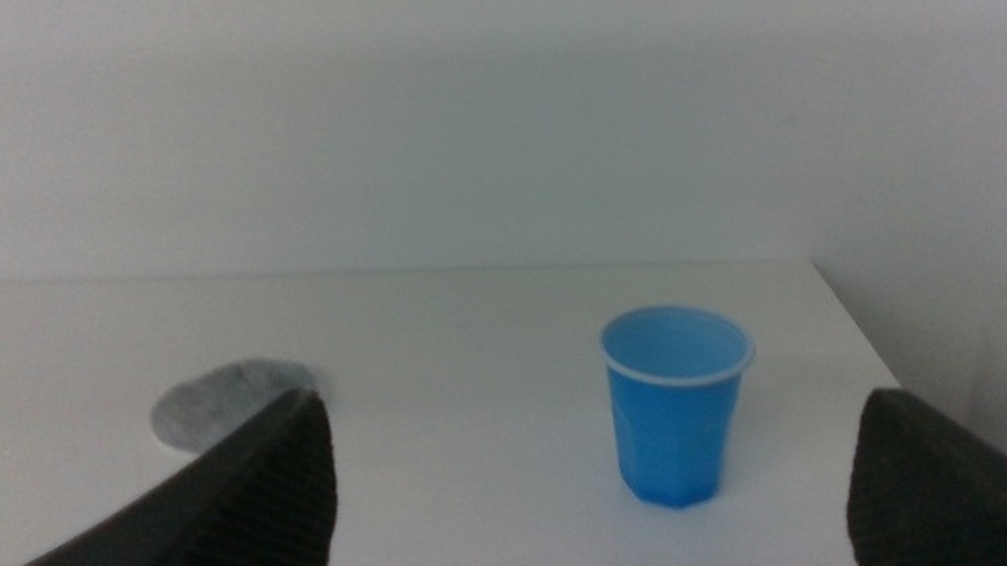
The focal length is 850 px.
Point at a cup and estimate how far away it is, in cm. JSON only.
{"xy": [676, 349], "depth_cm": 41.8}
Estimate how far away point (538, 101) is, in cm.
60.8
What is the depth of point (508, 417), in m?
0.471
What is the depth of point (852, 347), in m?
0.529
